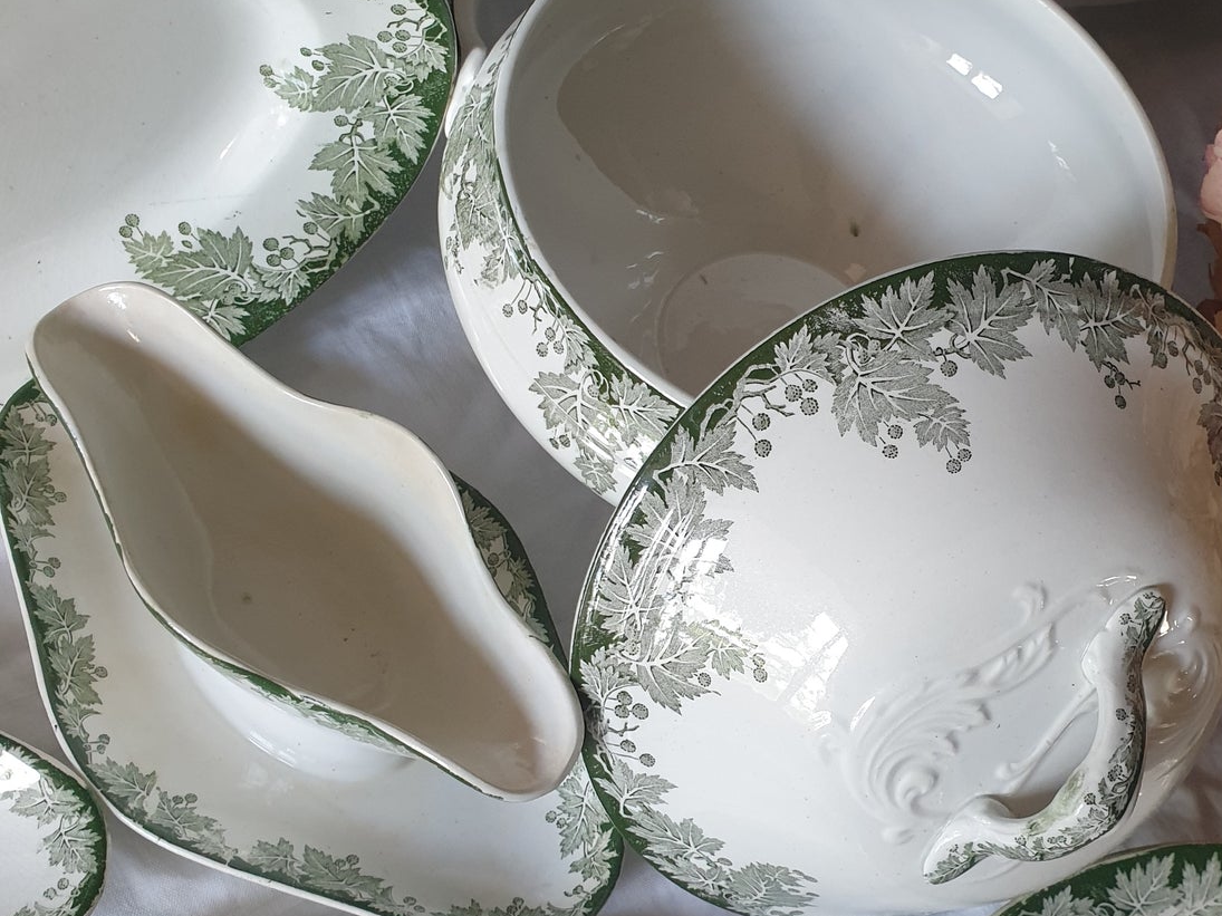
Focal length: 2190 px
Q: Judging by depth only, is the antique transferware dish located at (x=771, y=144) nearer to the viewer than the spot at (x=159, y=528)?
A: No
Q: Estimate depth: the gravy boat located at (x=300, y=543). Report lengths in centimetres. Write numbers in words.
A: Sixty-nine centimetres
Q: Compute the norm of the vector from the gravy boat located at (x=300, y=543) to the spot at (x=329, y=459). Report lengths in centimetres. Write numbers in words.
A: Three centimetres
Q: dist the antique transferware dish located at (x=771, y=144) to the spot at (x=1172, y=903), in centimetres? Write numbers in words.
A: Thirty centimetres
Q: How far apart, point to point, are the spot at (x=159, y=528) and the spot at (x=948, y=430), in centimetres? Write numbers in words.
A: Twenty-five centimetres
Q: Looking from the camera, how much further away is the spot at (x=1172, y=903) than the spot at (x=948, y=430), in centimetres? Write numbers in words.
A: Ten centimetres
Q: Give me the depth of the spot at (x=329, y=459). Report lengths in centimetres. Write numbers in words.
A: Sixty-eight centimetres
